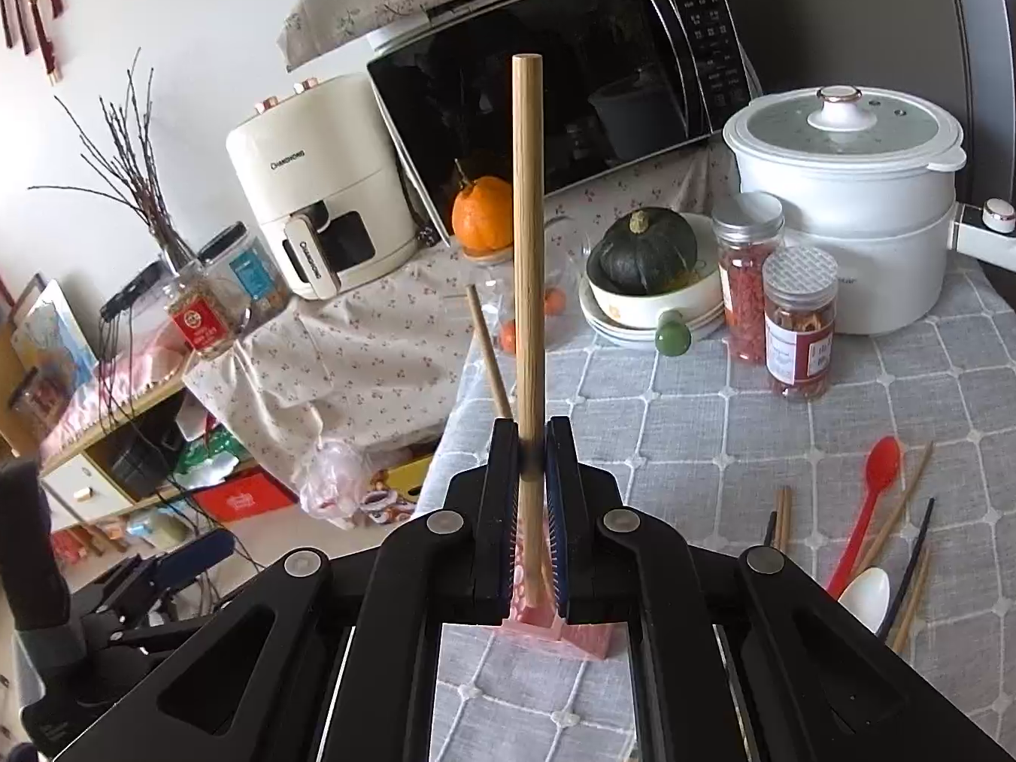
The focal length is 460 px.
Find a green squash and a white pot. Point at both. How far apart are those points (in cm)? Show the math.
Green squash: at (645, 254), depth ≈ 41.7 cm
White pot: at (859, 165), depth ≈ 25.4 cm
Difference across the image ≈ 13.4 cm
Depth difference = 41.7 − 25.4 = 16.3 cm
Distance = √(difference across the image² + depth difference²) = √(13.4² + 16.3²) = 21.1 cm
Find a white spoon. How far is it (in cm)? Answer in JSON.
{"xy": [867, 597], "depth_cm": 18.6}
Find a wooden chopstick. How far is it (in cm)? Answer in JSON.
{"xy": [871, 553], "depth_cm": 21.1}
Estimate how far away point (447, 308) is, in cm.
65.3
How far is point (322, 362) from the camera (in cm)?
64.4
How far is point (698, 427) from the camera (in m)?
0.358
